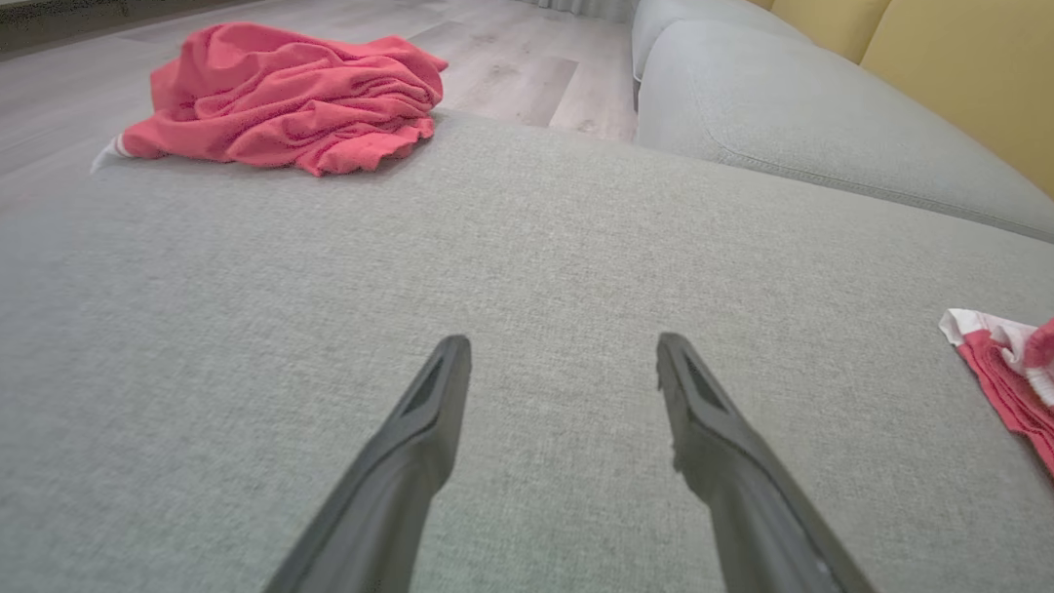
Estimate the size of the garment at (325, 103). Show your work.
Actual size: about 19.0 cm
Edge pixels: (151, 86), (427, 113)
Size in the image = sqrt((427 - 151)^2 + (113 - 86)^2) = 277 px
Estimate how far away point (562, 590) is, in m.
0.141
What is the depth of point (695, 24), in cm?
127.7
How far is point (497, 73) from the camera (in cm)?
181.4
